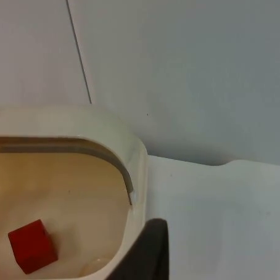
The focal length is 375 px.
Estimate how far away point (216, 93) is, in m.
0.63
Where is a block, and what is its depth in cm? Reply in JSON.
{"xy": [32, 246], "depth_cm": 54.6}
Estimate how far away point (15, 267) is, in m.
0.57
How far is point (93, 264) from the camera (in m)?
0.57
